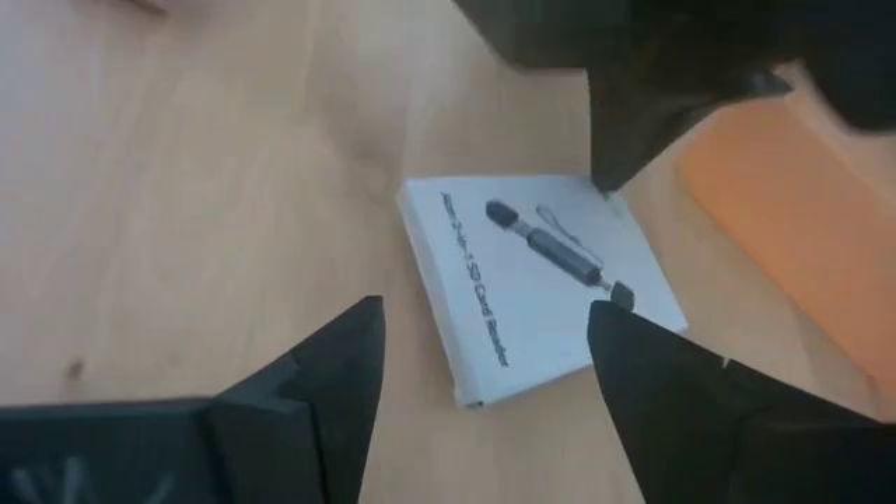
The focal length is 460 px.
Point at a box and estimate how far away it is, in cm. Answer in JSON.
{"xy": [539, 282], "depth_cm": 17.9}
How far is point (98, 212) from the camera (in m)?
0.146
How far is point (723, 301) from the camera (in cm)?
24.1
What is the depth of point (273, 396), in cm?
6.1
